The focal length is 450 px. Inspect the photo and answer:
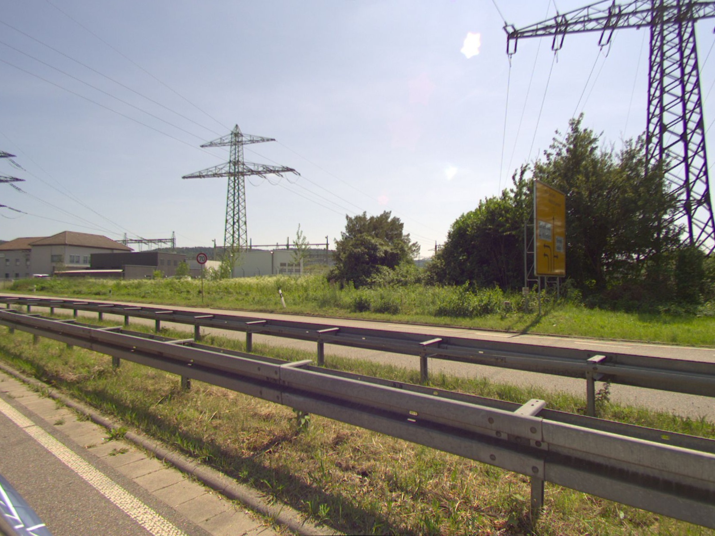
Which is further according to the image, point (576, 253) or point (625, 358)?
point (576, 253)

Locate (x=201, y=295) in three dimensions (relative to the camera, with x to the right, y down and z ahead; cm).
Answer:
(-1153, 201, 3285)

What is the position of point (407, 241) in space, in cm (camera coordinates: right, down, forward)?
(401, -207, 3553)

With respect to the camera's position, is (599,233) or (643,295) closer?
(643,295)

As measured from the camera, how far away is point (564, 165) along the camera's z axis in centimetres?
2300

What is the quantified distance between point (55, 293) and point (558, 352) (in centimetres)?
5543

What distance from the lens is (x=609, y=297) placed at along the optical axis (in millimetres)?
20310

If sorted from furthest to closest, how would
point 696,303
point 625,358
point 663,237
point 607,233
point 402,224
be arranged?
point 402,224
point 607,233
point 663,237
point 696,303
point 625,358

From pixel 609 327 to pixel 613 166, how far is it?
10.9 metres

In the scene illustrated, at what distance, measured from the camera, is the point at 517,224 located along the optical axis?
2471 centimetres

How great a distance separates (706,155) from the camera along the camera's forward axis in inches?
1000

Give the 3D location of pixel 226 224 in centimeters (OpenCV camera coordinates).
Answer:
(-1920, -627, 6495)

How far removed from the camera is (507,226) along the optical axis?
2411 cm

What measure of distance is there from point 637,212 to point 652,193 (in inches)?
57.6

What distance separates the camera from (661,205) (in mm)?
21362

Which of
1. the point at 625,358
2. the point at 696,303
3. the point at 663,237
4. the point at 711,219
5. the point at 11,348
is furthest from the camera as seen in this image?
the point at 711,219

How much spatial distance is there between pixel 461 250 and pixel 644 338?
14681 millimetres

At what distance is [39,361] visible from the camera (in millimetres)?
7211

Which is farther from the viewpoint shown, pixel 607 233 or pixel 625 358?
pixel 607 233

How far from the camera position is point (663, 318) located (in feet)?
53.0

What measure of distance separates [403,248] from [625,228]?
14.2 meters

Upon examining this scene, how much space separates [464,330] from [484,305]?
2.08 meters

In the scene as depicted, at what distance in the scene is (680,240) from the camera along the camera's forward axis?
65.6 feet
